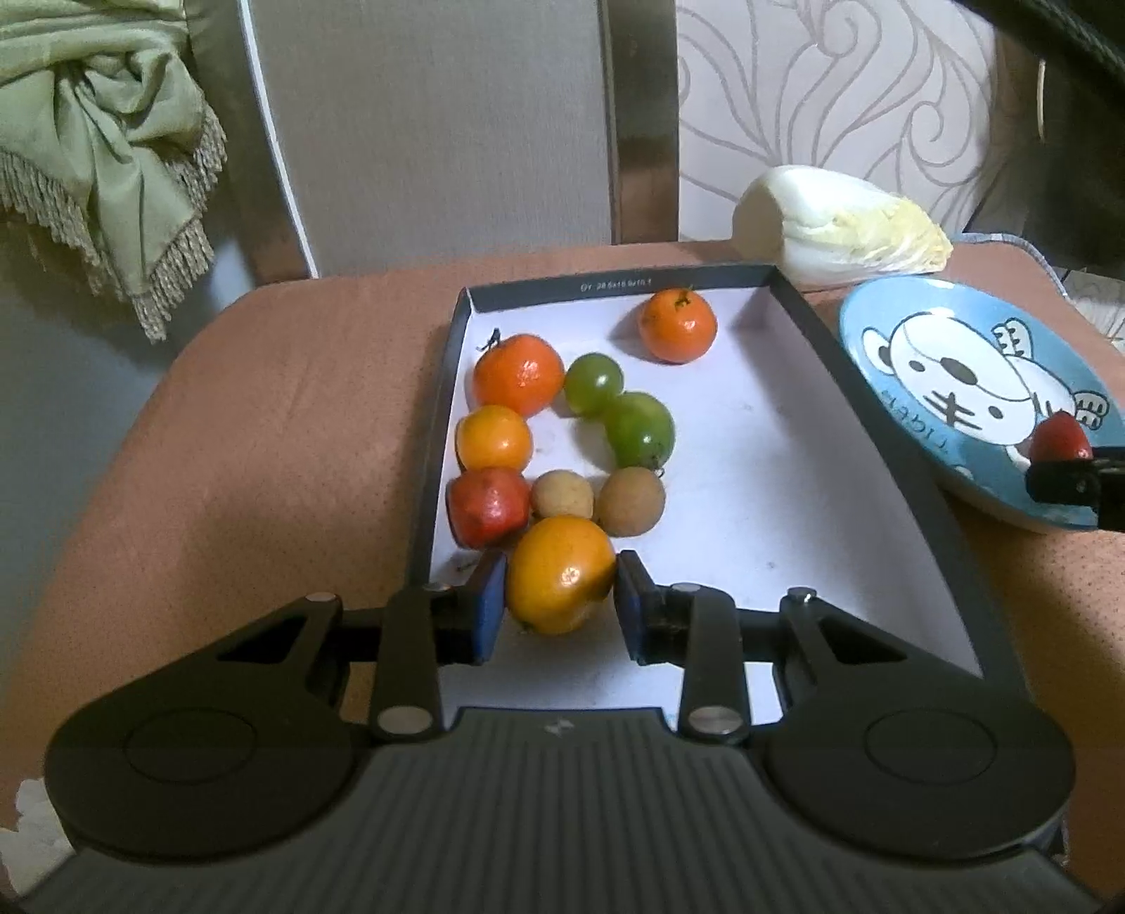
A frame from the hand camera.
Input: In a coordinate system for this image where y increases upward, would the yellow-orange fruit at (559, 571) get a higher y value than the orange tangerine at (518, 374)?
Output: no
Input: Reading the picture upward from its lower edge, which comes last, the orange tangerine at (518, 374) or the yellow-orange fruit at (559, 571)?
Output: the orange tangerine
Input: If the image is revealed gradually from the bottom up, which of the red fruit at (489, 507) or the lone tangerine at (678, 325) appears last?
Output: the lone tangerine
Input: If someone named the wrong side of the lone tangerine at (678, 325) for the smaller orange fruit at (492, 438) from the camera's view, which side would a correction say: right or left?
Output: left
